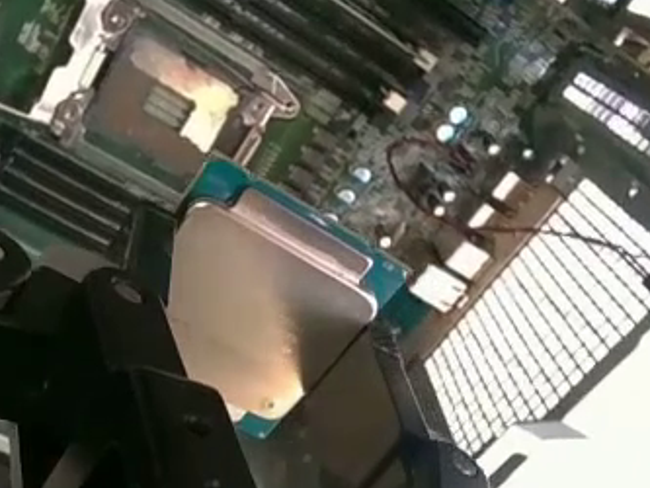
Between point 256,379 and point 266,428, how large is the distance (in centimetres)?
1.4

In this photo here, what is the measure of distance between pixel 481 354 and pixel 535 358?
1.52 inches

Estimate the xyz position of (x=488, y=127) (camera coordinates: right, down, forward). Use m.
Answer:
(0.073, -0.052, 0.371)

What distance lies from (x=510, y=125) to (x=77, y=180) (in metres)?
0.201

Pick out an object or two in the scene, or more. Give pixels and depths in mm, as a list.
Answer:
- cpu [266,303]: 145 mm

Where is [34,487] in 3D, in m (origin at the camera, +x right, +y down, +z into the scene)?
(-0.038, 0.031, 0.094)

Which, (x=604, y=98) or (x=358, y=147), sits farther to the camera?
(x=358, y=147)

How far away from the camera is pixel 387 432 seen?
0.419 ft

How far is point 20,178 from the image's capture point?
35.0cm

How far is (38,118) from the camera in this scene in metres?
0.332

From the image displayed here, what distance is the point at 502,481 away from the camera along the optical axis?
0.288 metres

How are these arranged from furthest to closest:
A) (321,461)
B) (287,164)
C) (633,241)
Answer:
(287,164)
(633,241)
(321,461)

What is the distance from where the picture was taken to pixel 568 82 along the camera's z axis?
35.7 cm

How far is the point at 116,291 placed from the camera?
0.346 ft

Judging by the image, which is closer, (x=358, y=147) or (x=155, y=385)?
(x=155, y=385)

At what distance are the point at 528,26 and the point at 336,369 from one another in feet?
0.813

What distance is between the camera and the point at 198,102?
348mm

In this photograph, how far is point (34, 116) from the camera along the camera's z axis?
1.086 feet
